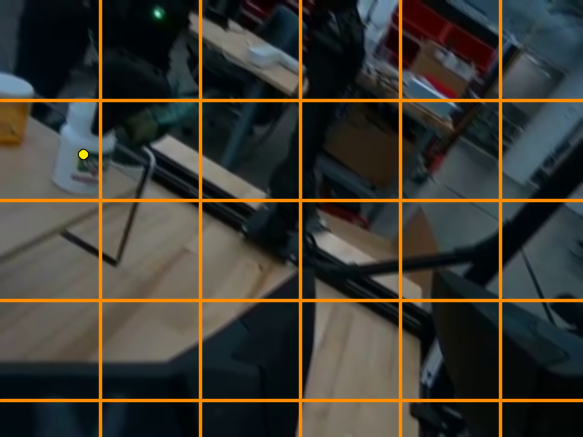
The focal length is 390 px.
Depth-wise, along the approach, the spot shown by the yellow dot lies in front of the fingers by 31 centimetres.
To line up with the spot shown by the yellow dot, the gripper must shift left.
